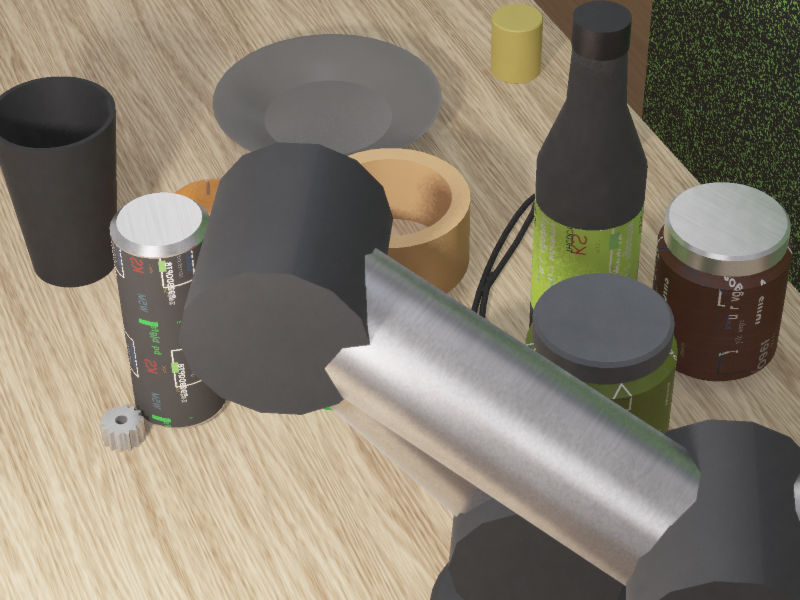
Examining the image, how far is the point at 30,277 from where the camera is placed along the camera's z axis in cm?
115.8

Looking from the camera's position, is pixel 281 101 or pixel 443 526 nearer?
pixel 443 526

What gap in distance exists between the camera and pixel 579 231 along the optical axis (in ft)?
3.299

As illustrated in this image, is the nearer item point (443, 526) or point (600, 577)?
point (600, 577)

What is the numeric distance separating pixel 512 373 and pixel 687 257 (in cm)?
30.7

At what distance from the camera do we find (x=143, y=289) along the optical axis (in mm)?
985

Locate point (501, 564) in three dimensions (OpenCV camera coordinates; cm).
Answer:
(4.5, 11.8, 83.3)

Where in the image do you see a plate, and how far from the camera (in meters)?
(328, 95), 1.293 meters

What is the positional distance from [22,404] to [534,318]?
1.059ft

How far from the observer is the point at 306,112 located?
1.279 m

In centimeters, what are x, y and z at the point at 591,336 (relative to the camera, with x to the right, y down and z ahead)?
(9.4, 1.8, 91.6)

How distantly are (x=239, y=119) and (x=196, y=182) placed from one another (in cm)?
14.0

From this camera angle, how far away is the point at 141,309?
0.996 meters

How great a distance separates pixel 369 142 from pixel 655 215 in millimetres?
199

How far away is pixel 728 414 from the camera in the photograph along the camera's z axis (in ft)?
3.479

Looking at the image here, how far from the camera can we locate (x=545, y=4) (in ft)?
9.146

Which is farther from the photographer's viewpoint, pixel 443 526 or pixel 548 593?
pixel 443 526

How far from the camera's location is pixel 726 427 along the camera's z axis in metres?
0.757
